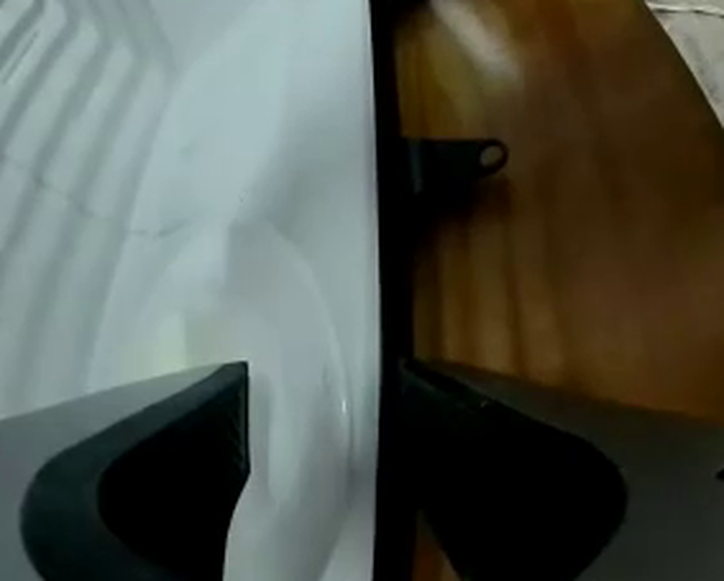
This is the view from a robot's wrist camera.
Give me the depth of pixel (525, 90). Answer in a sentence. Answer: Pixel (525, 90) appears at a camera distance of 15.4 centimetres.
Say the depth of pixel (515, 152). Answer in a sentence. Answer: By my estimate, pixel (515, 152) is 15.4 centimetres from the camera.
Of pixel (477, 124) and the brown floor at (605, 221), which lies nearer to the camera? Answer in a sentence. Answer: Depth-wise, of pixel (477, 124) and the brown floor at (605, 221), the nearer is the brown floor at (605, 221).
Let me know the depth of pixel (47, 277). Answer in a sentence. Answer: By my estimate, pixel (47, 277) is 22.0 centimetres from the camera.
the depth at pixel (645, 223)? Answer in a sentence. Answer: The scene depth at pixel (645, 223) is 11.9 centimetres.
